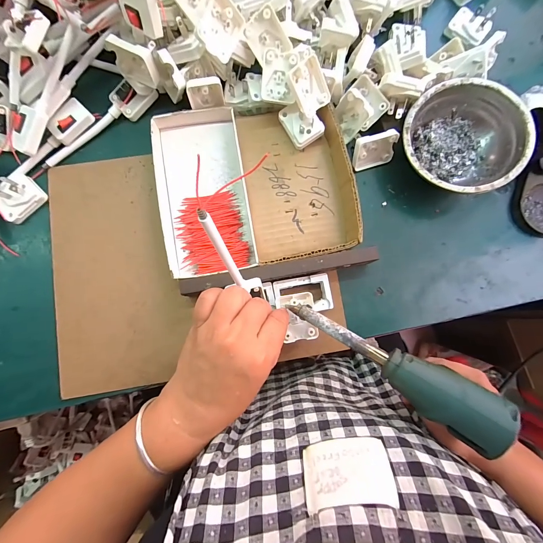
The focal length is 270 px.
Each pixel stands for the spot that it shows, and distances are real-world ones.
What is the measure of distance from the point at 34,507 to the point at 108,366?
115mm

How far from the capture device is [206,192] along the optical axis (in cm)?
31.9

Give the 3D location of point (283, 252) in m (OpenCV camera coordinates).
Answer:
(0.014, -0.021, 0.307)

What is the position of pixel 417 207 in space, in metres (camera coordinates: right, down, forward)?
(0.176, -0.077, 0.328)

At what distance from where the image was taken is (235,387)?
0.201 m

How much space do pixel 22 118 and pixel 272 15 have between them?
11.12 inches

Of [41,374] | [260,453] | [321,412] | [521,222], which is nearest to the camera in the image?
[260,453]

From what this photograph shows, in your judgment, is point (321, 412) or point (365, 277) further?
point (365, 277)

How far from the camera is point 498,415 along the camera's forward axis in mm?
183

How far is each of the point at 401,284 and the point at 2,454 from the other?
1.096 metres

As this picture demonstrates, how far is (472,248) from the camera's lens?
1.072 ft

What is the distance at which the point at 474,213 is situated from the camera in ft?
1.089

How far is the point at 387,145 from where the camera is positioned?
0.319m

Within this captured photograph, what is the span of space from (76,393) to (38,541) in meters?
0.118

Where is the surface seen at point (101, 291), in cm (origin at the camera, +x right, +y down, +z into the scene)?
(-18.8, 2.2, 30.1)

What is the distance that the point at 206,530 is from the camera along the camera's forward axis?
0.161 m

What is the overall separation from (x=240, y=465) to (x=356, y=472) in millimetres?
80

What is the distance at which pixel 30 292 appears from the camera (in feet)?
0.977

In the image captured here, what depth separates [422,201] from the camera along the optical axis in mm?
329

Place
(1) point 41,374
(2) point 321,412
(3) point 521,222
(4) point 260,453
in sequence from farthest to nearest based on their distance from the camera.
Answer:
(3) point 521,222
(1) point 41,374
(2) point 321,412
(4) point 260,453

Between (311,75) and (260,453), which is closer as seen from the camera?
(260,453)

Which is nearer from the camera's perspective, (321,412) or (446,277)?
(321,412)

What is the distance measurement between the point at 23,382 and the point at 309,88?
17.30 inches
